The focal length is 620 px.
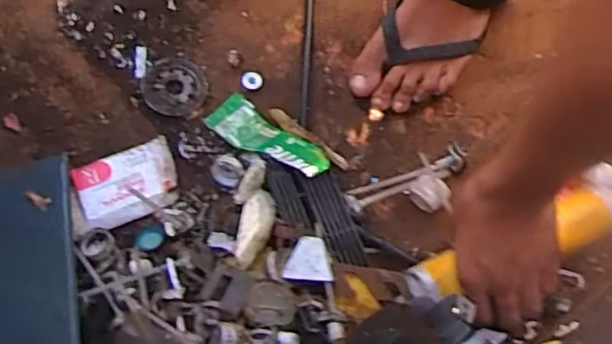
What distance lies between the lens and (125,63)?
0.65 meters

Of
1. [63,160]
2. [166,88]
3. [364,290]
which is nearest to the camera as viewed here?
[364,290]

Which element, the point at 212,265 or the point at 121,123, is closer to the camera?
the point at 212,265

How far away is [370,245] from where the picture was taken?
592mm

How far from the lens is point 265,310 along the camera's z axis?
20.37 inches

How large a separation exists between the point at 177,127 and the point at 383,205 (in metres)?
0.22

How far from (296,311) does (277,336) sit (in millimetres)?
26

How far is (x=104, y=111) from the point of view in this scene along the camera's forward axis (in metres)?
0.62

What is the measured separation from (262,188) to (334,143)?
3.74 inches

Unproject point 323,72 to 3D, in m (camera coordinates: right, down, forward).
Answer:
(0.018, -0.107, 0.664)

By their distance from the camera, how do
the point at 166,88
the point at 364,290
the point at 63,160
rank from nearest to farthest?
the point at 364,290 → the point at 63,160 → the point at 166,88

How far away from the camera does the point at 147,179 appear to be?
0.59m

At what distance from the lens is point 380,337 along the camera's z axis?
457 millimetres

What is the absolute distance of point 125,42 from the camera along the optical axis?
65.2 cm

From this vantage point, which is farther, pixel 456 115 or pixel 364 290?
pixel 456 115

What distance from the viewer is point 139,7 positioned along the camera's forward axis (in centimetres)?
67.1

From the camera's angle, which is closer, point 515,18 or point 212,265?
point 212,265

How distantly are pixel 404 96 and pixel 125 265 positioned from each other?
1.035 ft

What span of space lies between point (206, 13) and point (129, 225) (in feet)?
0.82

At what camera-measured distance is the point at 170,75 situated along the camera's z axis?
645mm

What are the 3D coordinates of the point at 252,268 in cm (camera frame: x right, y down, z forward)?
(-4.6, 8.3, 53.5)

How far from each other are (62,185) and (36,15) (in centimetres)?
21.2

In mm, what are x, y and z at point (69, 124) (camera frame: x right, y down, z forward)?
(-235, -47, 616)
